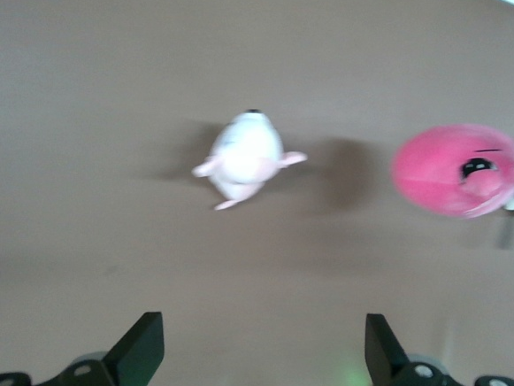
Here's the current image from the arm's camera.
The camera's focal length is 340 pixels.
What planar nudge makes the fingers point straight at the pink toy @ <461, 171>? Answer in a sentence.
For the TCP to aim directly at the pink toy @ <461, 171>, the required in-plane correction is 26.4 cm right and 8.0 cm up.
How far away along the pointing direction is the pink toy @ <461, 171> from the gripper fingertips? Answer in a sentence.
The gripper's remaining advance to be level with the pink toy @ <461, 171> is 33.9 cm.
